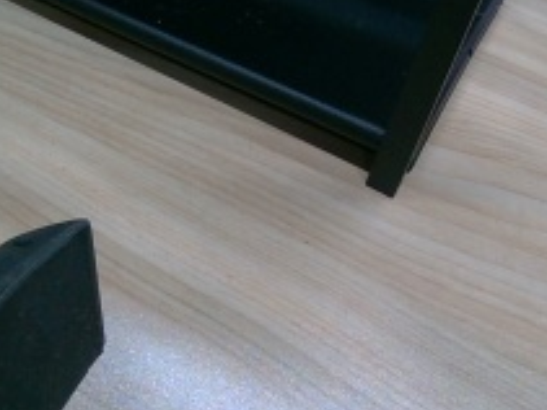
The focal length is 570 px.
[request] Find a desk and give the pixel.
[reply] (314, 317)
